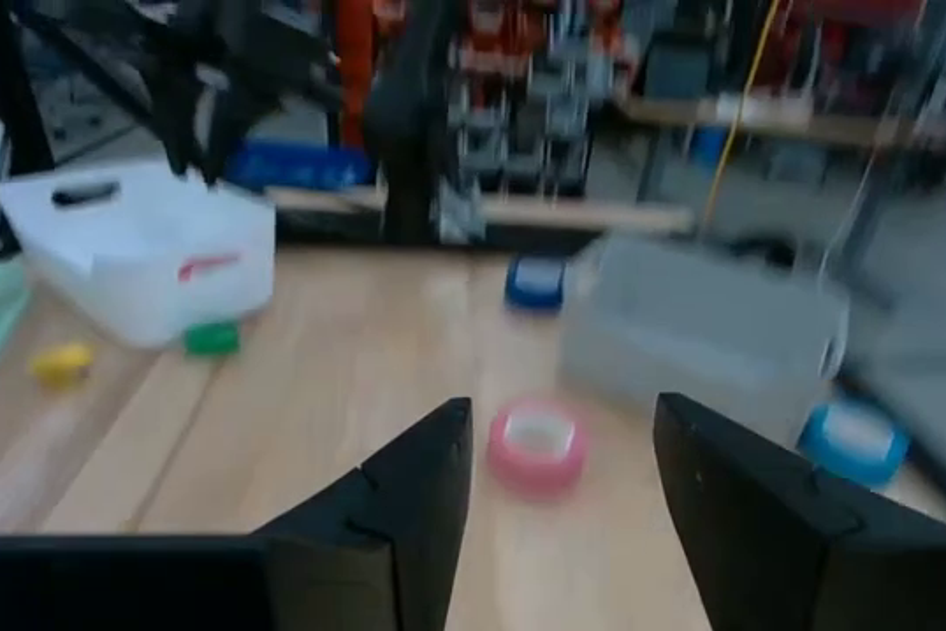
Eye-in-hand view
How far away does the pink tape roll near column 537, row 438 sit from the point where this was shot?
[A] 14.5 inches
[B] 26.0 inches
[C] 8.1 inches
A

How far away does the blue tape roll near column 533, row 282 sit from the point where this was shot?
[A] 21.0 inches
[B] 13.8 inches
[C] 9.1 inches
A

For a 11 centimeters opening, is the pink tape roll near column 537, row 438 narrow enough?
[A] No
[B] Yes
B

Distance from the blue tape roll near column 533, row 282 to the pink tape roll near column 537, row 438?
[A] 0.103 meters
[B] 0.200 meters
B

